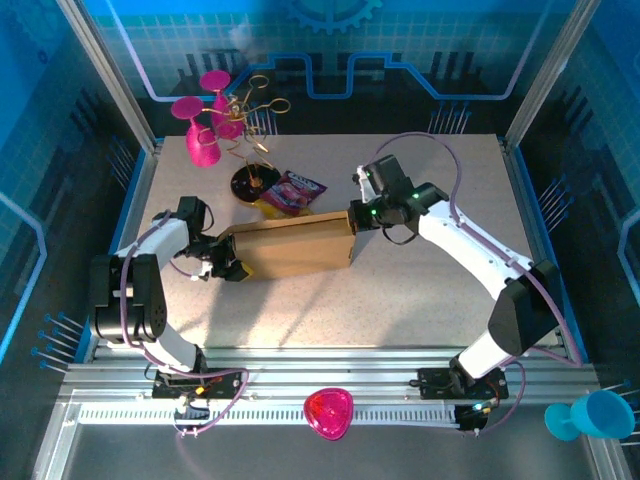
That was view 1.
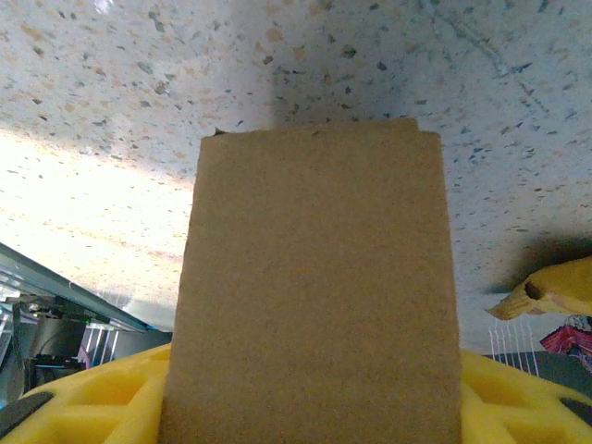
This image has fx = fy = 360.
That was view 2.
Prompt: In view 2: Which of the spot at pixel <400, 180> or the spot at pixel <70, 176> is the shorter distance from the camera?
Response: the spot at pixel <400, 180>

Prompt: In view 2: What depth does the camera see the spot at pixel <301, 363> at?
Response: 6.5 cm

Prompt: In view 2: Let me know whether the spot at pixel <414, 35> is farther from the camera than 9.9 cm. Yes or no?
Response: no

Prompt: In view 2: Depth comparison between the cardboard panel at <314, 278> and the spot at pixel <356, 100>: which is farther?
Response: the spot at pixel <356, 100>

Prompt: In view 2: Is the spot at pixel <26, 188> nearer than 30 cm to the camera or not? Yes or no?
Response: yes

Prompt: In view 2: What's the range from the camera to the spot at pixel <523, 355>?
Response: 67.3 cm

